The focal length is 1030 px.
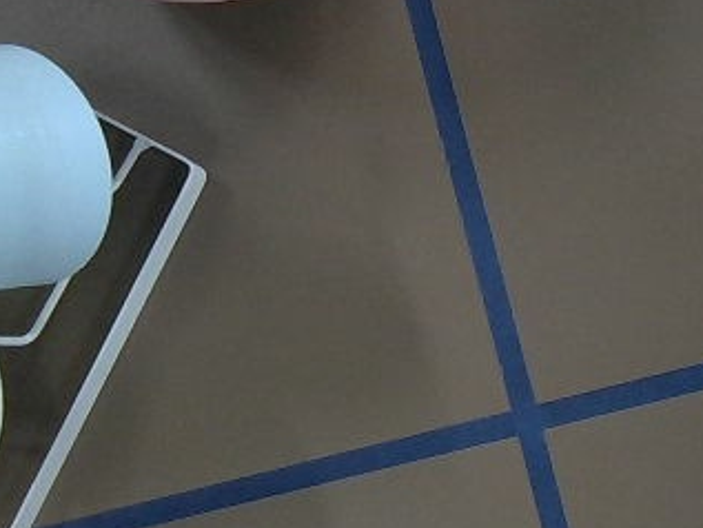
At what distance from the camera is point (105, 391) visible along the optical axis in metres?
0.420

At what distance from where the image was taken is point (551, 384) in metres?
0.383

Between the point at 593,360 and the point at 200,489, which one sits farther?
the point at 200,489

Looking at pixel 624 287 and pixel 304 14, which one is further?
pixel 304 14

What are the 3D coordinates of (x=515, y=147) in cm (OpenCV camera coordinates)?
(6.3, -4.5, 39.6)

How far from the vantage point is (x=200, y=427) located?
410 mm

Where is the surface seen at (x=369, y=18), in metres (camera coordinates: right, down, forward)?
(0.008, -0.096, 0.414)

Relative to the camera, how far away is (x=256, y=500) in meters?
0.402

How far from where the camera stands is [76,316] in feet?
1.385

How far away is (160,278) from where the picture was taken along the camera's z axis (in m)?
0.420

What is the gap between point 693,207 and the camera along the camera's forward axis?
1.244 feet

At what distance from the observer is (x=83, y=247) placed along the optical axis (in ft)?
1.082

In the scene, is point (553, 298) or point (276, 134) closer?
point (553, 298)

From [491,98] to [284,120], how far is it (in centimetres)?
8.2

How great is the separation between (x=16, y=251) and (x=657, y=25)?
242 mm

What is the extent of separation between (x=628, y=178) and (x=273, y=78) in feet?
0.474

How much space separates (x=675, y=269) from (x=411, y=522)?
139 mm

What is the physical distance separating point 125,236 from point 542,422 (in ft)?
0.584

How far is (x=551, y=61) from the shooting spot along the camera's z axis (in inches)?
15.64

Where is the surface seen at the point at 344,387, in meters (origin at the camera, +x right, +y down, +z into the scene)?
(-0.003, 0.048, 0.400)

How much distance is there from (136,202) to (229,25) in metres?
0.079
